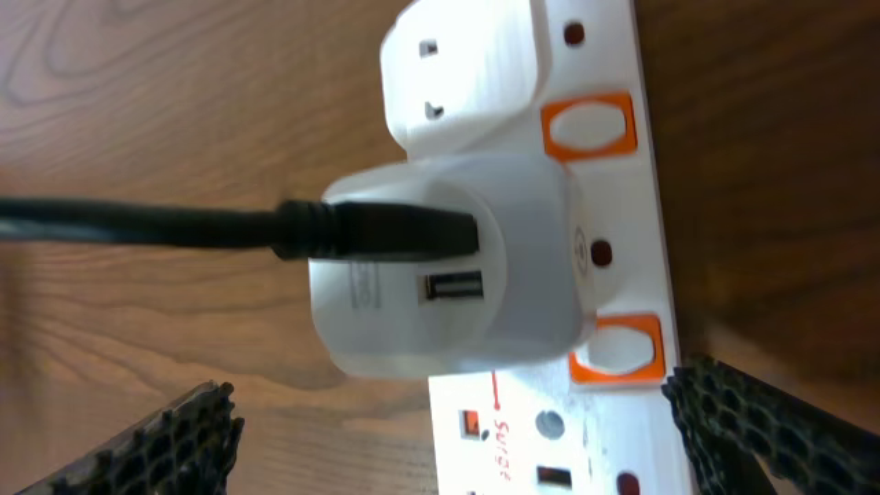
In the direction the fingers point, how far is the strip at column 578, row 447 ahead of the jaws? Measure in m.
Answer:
0.007 metres.
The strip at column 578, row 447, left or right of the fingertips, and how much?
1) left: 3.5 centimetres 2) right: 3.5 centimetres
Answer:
2)
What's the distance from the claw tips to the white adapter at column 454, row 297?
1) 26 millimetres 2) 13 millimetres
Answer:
1)
